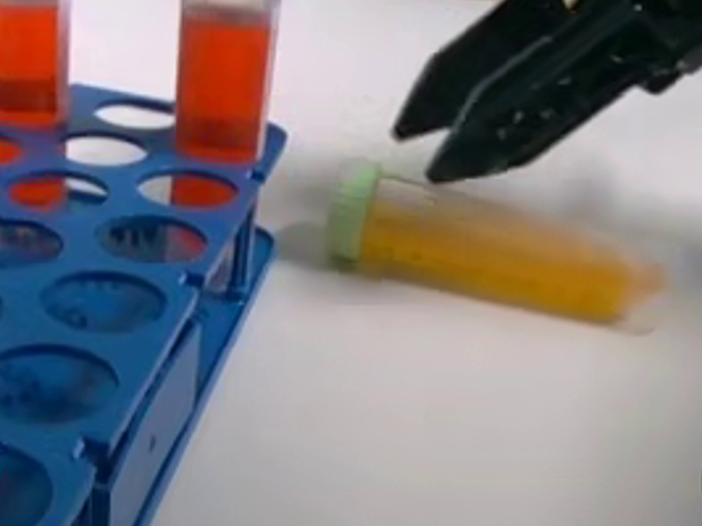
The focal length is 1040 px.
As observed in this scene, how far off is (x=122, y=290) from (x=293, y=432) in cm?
6.0

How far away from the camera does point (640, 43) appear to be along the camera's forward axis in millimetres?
339

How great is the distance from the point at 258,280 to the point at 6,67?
101 mm

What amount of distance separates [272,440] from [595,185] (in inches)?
9.75

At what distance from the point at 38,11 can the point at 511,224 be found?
16.4cm

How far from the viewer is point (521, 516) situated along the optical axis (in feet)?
0.817

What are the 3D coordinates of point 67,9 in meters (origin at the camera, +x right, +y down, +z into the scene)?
(-0.086, -0.076, 0.316)

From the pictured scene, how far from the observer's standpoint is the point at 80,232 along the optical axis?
0.843 feet

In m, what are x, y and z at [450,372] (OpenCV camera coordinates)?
(0.029, 0.032, 0.306)

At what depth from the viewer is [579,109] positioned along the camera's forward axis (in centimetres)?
34.9

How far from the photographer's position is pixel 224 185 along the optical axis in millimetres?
304

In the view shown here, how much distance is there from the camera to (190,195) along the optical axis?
1.010 ft

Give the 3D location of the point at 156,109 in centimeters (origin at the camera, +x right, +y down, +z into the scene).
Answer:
(-6.6, -5.1, 35.2)

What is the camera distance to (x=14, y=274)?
233 mm

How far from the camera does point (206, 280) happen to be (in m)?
0.246

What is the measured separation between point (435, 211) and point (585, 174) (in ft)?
0.453

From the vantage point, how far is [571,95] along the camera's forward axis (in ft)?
1.133

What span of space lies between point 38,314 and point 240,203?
0.273 ft
